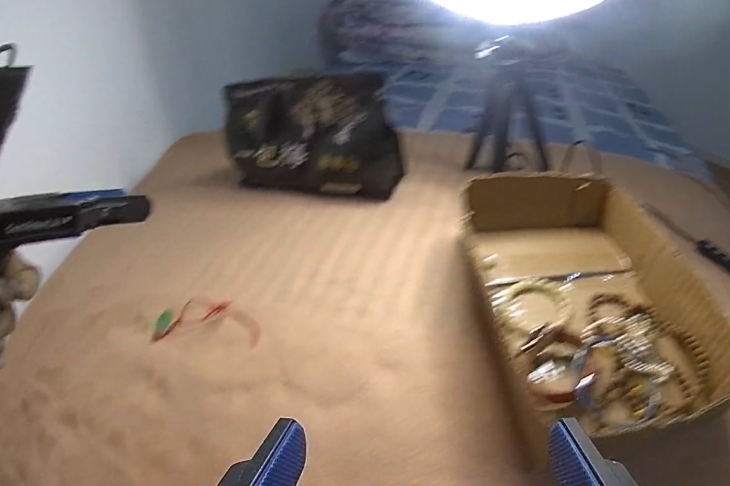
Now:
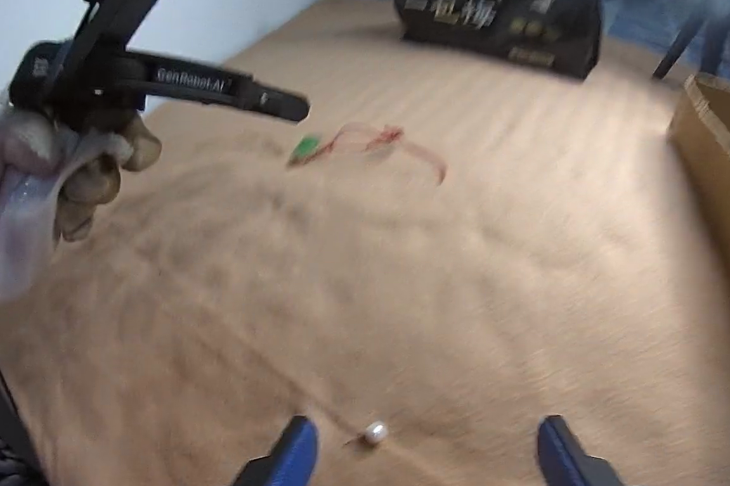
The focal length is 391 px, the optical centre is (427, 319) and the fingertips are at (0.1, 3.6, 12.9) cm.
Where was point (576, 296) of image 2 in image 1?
[352, 424]
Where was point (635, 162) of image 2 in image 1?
[419, 280]
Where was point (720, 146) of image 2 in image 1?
[476, 249]
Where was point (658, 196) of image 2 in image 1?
[435, 310]
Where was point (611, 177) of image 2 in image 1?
[392, 304]
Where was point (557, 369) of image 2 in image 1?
[338, 484]
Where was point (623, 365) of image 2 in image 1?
[391, 472]
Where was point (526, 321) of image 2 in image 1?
[314, 452]
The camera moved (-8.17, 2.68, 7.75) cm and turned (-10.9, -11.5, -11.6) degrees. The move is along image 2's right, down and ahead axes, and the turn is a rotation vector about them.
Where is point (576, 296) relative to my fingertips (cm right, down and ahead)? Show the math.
Match in image 1: (352, 424)
Lens distortion: too large to triangulate
Estimated depth ~ 18.6 cm
Right of the camera ~ 7.5 cm
Down from the camera ~ -1.2 cm
Offset = (right, down, depth) - fingertips = (7.5, -1.2, 18.6) - (0.1, 3.6, 12.9) = (7.4, -4.8, 5.7) cm
Between the fingers? no
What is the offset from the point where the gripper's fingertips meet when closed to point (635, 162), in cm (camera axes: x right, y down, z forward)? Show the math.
Match in image 1: (419, 280)
Lens distortion: too large to triangulate
Estimated depth ~ 24.4 cm
Right of the camera ~ 15.5 cm
Down from the camera ~ -11.7 cm
Offset = (right, down, depth) - fingertips = (15.5, -11.7, 24.4) - (0.1, 3.6, 12.9) = (15.4, -15.3, 11.5) cm
Between the fingers? no
